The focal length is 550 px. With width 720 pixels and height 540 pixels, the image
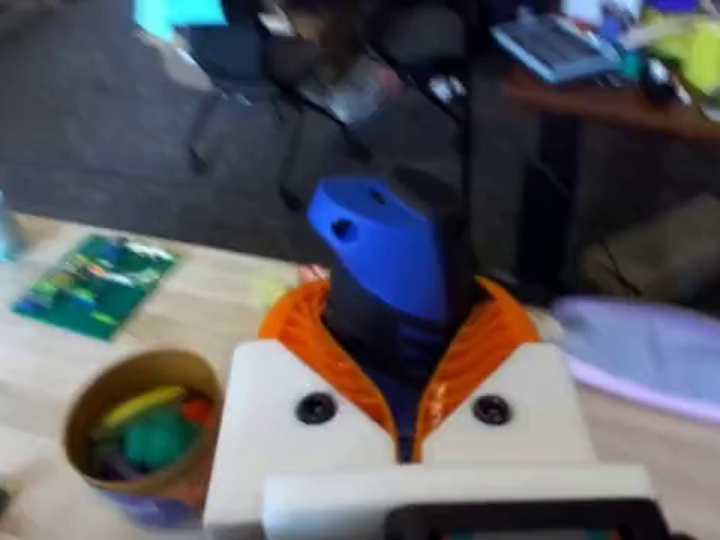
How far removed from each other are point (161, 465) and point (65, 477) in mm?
174

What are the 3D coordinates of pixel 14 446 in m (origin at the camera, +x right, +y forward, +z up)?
(-0.373, 0.623, -0.191)

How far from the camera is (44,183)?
2.666 m

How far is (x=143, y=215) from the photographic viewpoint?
2451 millimetres

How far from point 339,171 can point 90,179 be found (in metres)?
1.182

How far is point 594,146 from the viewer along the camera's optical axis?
2.559 metres

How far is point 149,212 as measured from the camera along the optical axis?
2458 millimetres

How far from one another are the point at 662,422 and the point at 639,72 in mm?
1214

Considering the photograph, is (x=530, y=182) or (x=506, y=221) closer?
(x=530, y=182)

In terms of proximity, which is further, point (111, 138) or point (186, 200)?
point (111, 138)

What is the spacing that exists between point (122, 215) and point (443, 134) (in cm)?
156.6

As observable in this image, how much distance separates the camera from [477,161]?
261.4cm

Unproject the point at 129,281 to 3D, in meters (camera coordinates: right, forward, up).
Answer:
(-0.326, 0.806, -0.016)

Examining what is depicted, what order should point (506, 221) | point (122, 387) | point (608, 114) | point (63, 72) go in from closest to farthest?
point (122, 387) < point (608, 114) < point (506, 221) < point (63, 72)

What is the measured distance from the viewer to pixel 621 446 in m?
0.573

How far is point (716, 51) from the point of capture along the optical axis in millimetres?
1279

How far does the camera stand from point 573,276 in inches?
78.80
